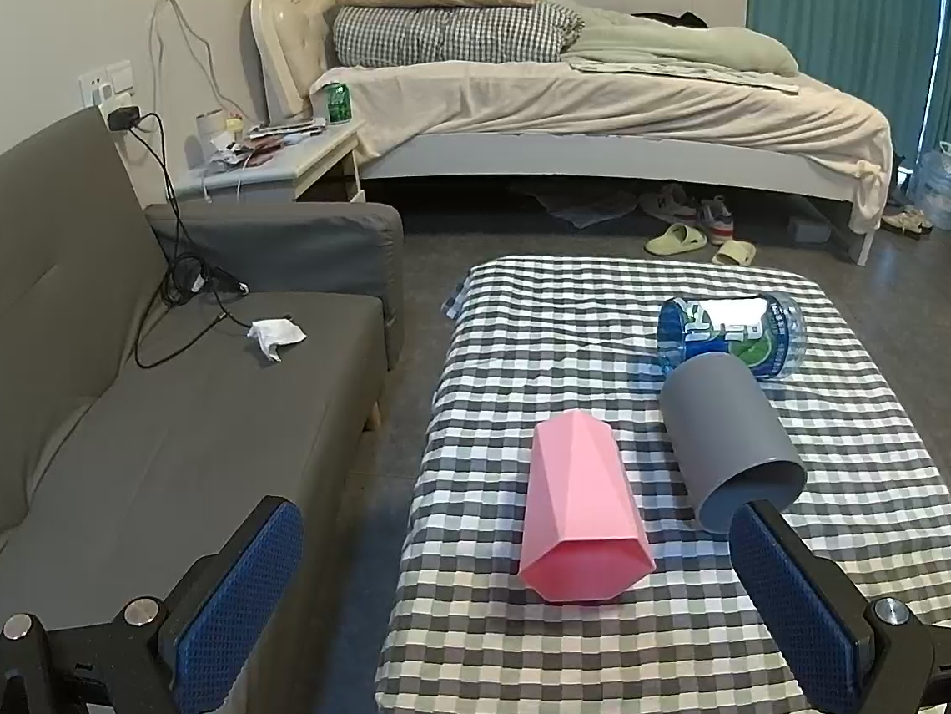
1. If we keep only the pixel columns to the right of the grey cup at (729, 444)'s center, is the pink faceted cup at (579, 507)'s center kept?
No.
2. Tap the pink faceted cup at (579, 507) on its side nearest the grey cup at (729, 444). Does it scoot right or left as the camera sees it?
Left.
